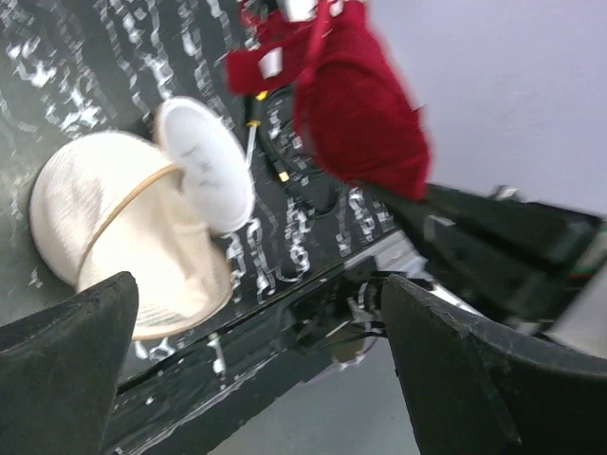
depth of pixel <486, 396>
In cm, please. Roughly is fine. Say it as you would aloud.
eight centimetres
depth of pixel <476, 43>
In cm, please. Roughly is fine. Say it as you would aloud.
sixty-six centimetres
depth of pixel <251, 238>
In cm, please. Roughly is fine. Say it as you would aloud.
fifty-four centimetres
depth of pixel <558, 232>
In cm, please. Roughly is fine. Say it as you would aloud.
twenty centimetres
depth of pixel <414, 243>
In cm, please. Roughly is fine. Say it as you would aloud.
twenty-eight centimetres
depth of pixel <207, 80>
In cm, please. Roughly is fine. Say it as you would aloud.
fifty-one centimetres
